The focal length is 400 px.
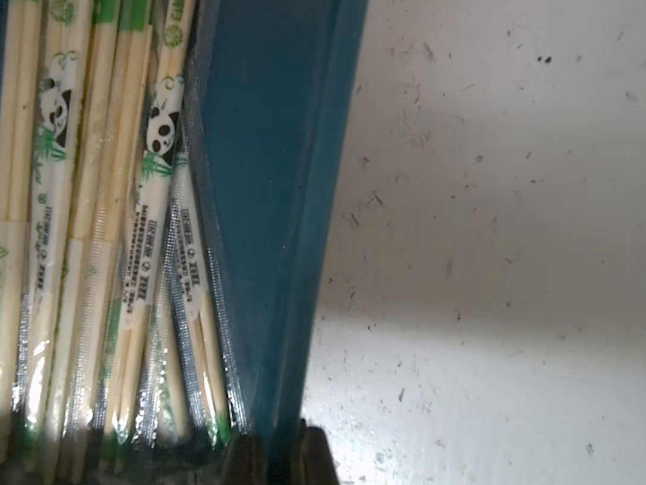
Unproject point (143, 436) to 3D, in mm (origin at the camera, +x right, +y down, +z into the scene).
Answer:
(-73, 72, 155)

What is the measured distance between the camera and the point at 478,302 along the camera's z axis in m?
0.18

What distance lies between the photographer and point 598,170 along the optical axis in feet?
0.61

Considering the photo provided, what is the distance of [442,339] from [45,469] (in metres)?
0.17

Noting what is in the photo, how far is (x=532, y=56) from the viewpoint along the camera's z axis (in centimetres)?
18.6

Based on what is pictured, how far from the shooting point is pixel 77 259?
145 millimetres

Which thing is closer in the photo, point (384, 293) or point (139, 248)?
point (139, 248)

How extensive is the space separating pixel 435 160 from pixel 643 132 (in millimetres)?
84

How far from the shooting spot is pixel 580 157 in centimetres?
18.6

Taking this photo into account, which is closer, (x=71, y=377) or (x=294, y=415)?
(x=294, y=415)

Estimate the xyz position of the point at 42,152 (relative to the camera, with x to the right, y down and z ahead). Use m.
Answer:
(-0.109, -0.032, 0.141)

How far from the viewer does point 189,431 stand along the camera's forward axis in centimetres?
15.7

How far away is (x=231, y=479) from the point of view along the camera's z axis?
7.9 centimetres

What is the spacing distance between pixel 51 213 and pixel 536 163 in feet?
0.66

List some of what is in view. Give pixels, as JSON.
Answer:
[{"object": "storage box", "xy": [278, 127]}]

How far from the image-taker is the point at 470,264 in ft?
0.60

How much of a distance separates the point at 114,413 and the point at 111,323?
0.109ft

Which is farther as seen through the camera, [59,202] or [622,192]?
[622,192]
